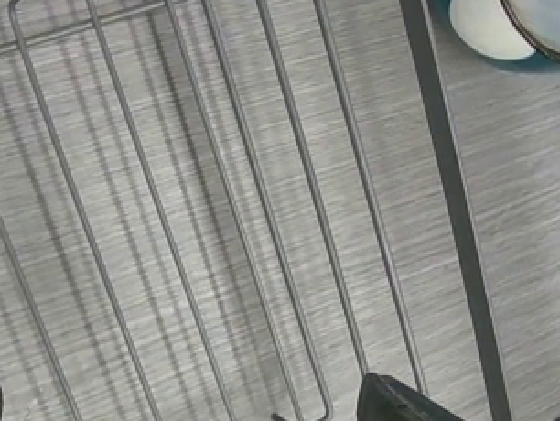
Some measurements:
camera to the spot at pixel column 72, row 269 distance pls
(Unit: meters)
0.289 m, roughly.
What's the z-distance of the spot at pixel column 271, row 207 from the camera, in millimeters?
The depth is 332 mm.
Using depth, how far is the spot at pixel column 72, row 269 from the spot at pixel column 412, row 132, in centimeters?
About 18.2 cm, straight-line.
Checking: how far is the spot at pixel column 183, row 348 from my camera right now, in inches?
12.3 in, roughly.
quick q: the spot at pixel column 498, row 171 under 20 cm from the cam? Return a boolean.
false
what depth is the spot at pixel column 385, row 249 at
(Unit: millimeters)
It's roughly 300 mm from the lens.
